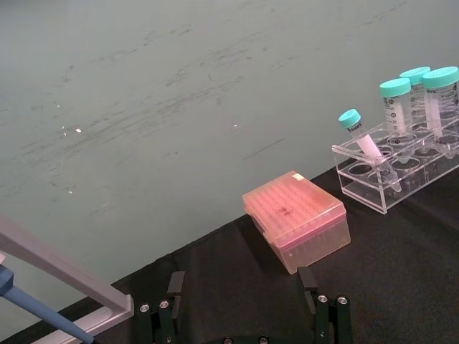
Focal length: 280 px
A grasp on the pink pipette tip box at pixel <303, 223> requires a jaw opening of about 9 cm.
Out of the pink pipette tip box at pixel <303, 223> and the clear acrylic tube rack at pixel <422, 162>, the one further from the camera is the clear acrylic tube rack.
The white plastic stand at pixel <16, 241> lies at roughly 26 cm from the camera.
